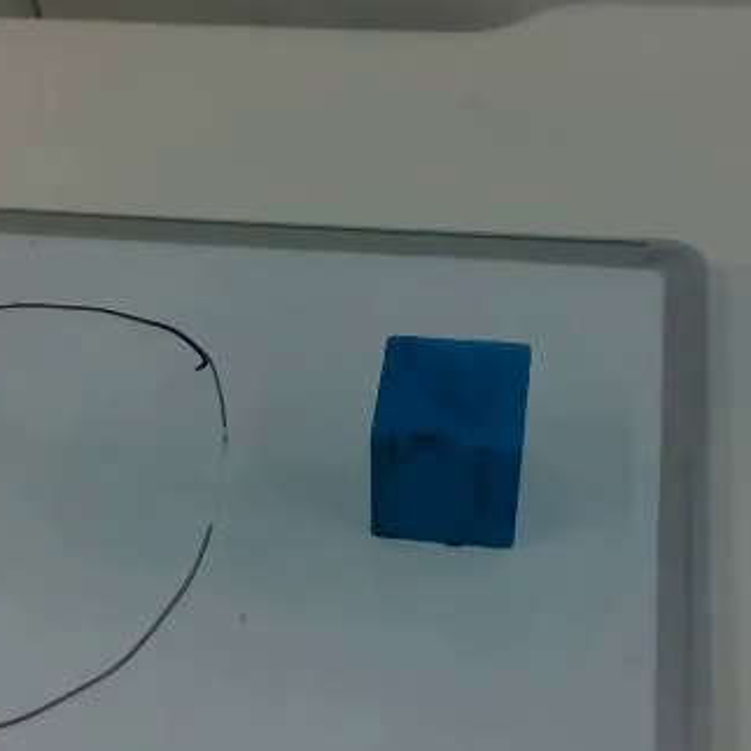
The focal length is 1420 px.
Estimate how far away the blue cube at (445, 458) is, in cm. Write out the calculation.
Real span ≈ 6.6 cm
Edges: (438, 538), (456, 341)
Apparent span = √((456 - 438)² + (538 - 341)²) = 198 px
Distance = focal length · real span / apparent span = 1420 · 6.6 / 198 = 47.3 cm
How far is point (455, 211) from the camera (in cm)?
60.8
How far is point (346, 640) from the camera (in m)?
0.456
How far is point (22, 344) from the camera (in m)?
0.560
